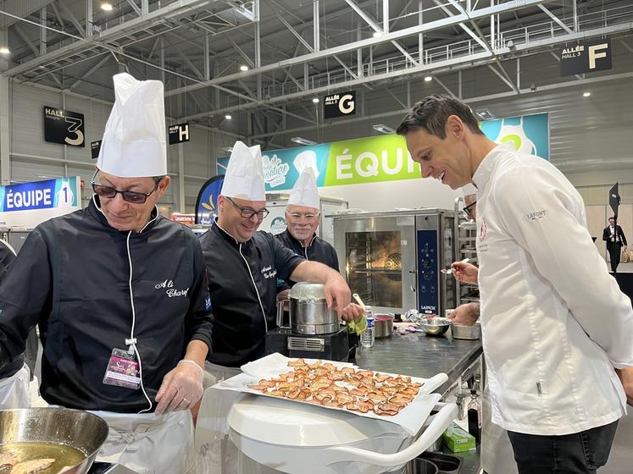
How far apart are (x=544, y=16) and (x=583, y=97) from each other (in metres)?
2.63

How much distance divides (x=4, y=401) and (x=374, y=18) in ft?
31.0

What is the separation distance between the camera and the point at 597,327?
1.20 meters

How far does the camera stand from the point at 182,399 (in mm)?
1260

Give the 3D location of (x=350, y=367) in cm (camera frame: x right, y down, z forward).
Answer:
(11, 43, 151)

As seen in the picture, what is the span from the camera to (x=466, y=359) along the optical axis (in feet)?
6.40

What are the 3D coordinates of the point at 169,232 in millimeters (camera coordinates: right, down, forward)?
(-479, -15, 1490)

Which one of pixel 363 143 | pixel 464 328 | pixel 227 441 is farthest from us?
pixel 363 143

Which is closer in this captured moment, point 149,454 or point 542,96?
point 149,454

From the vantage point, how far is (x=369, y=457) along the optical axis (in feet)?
3.34

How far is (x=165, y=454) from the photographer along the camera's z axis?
1.34 metres

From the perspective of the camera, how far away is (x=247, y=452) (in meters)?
1.15

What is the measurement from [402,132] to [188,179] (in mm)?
13427

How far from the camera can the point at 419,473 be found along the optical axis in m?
1.99

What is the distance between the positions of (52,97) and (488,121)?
1041 centimetres

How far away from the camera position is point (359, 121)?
1391 cm

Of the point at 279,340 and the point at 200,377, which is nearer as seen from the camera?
the point at 200,377

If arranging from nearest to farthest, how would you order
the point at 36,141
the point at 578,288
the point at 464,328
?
1. the point at 578,288
2. the point at 464,328
3. the point at 36,141

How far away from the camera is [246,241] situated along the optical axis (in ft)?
6.97

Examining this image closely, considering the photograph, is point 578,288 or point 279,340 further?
point 279,340

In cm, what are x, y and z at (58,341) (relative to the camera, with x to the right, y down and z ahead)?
(-72, 29, 127)

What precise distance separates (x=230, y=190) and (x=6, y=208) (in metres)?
9.05

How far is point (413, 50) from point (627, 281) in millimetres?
7888
